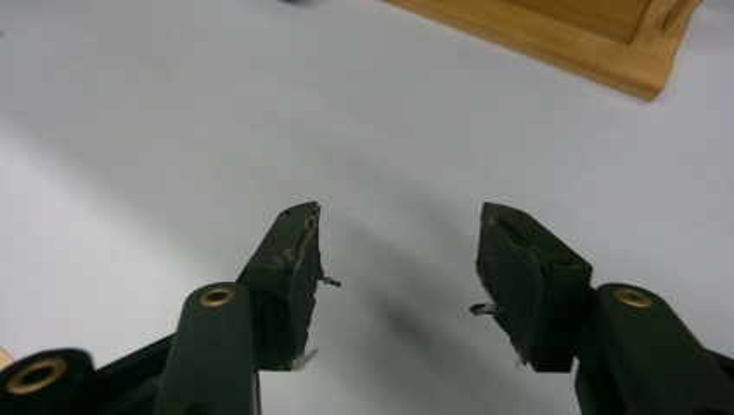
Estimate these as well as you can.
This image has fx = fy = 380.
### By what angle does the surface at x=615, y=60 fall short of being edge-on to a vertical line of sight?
88 deg

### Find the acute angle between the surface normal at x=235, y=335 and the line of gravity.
44 deg

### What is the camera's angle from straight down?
25 deg

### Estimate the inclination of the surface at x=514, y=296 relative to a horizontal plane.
84 deg

